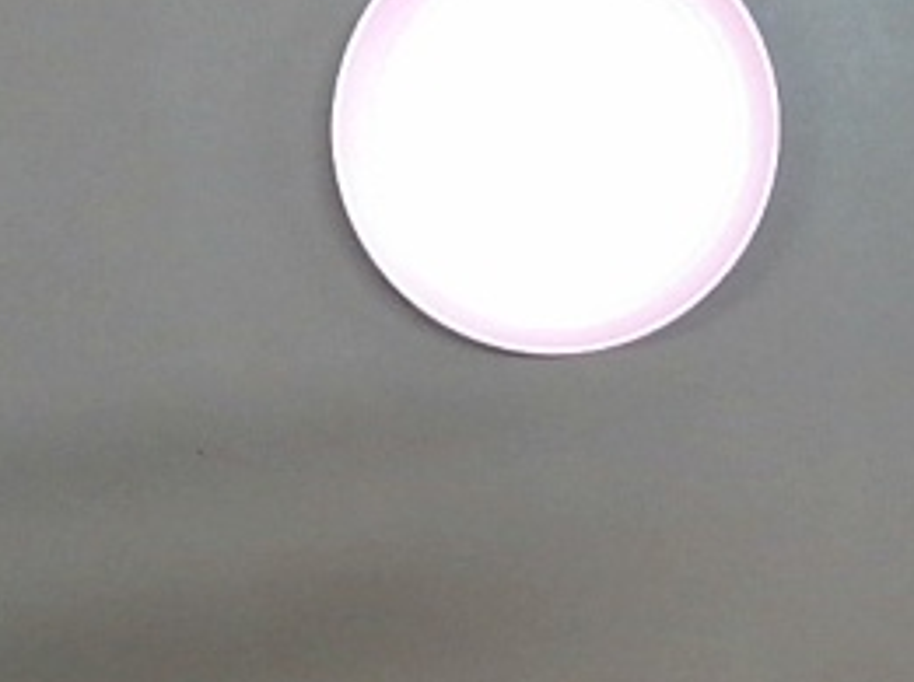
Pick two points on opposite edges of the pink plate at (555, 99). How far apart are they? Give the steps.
True span ≈ 19.5 cm
Edges: (334, 127), (779, 127)
Apparent span = 779 − 334 = 445 px
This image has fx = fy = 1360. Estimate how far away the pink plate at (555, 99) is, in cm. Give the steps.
Depth = focal length × true span ÷ apparent span = 1360 × 19.5 ÷ 445 = 59.6 cm
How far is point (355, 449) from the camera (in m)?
0.64
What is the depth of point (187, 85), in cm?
61.7
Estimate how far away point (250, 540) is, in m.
0.65
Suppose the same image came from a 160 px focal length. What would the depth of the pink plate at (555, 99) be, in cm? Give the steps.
Depth = focal length × true span ÷ apparent span = 160 × 19.5 ÷ 445 = 7.0 cm
